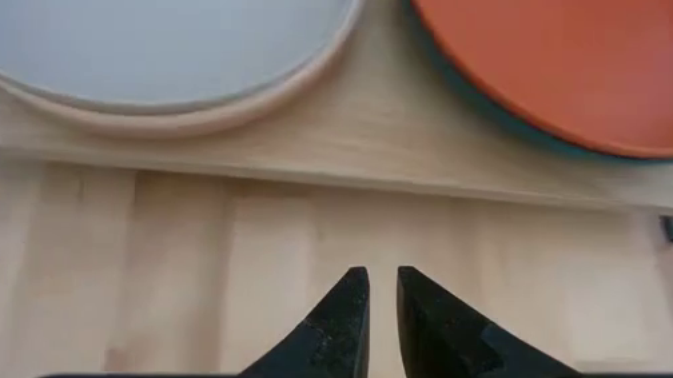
Vertically, in the tool's frame, how far is it from the tool tip's line to the dark teal plate near (482,92)? A rough figure will do. Write numbers in words.
Four centimetres up
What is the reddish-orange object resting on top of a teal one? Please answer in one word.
Plate
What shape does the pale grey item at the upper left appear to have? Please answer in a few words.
Round, with a curved edge
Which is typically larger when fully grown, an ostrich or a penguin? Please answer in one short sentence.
A fully grown ostrich is typically larger than a penguin.
Move the jaws to point at the tan plate near (188,123): how far each way? A rough figure will do. Write numbers in words.
Seven centimetres to the left, three centimetres up
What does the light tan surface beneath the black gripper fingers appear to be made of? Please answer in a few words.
Light-coloured wood
